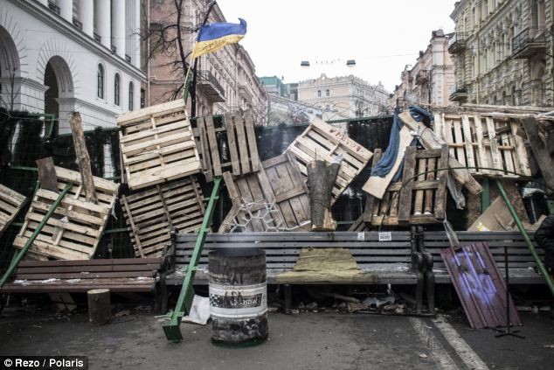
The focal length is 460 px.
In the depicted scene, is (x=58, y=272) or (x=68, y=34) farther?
(x=68, y=34)

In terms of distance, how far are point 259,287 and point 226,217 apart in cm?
312

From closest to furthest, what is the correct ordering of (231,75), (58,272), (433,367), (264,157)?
(433,367) → (58,272) → (264,157) → (231,75)

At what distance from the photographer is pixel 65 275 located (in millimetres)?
6996

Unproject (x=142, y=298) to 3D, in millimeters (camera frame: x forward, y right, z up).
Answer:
(6758, -1991, -1686)

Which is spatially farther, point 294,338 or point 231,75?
point 231,75

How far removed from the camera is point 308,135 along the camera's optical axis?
26.8 ft

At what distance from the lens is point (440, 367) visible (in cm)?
420

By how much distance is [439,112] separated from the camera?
804cm

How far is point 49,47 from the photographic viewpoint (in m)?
19.5

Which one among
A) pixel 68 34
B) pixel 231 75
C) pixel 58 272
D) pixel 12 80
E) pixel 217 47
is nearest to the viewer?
pixel 58 272

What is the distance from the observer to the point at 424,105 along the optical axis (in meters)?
8.10

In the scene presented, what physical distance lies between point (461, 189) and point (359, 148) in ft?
5.95

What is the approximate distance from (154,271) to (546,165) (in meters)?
6.43

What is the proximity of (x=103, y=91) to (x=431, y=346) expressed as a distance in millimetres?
24053

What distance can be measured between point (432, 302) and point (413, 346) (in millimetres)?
1301

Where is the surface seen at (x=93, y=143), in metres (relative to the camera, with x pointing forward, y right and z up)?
(8.73, -3.53, 0.80)

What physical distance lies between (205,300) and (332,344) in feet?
6.28

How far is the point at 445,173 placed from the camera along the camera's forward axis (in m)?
7.19

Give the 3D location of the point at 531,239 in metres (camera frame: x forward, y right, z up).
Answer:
(6.43, 3.59, -0.76)

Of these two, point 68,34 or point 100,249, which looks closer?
point 100,249

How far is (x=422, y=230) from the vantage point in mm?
6551

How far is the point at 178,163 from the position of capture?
8.00m
